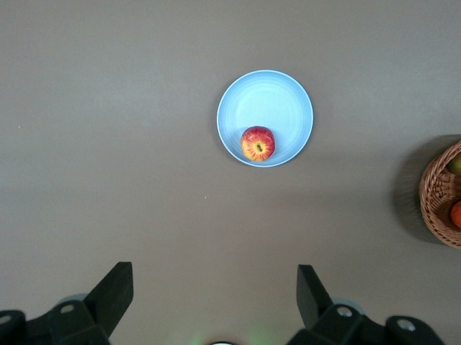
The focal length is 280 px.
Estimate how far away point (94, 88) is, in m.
0.606
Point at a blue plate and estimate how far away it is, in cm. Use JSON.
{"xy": [268, 98], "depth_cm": 58.8}
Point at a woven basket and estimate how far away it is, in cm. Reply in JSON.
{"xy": [439, 186], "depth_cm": 59.6}
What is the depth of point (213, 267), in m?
0.676
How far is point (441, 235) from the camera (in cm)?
57.7
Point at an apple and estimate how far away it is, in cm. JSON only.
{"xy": [256, 141], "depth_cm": 54.8}
